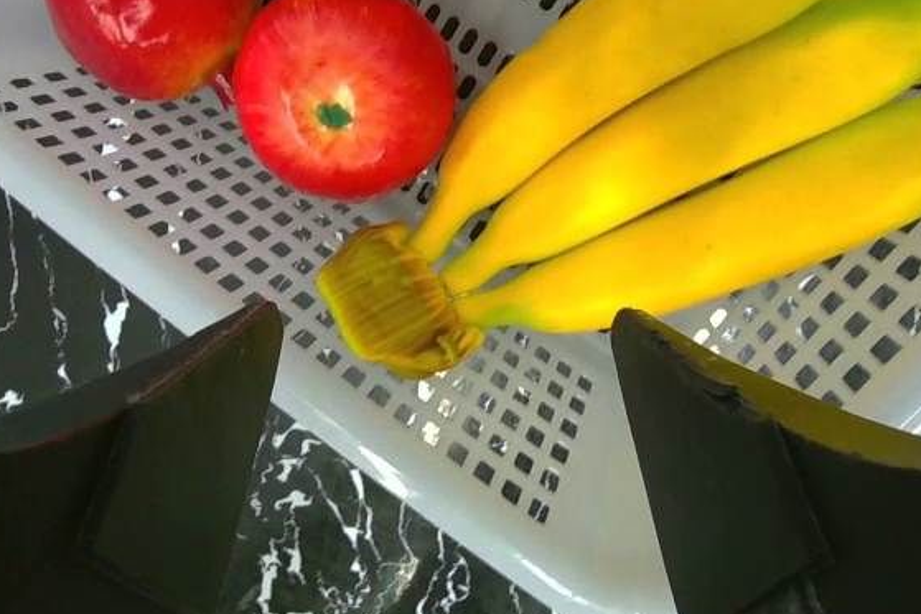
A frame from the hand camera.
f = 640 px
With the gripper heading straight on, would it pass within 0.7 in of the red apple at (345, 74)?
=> No
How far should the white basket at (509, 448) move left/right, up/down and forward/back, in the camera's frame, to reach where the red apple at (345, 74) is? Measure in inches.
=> 2.1 to the left, 4.9 up and 0.5 back
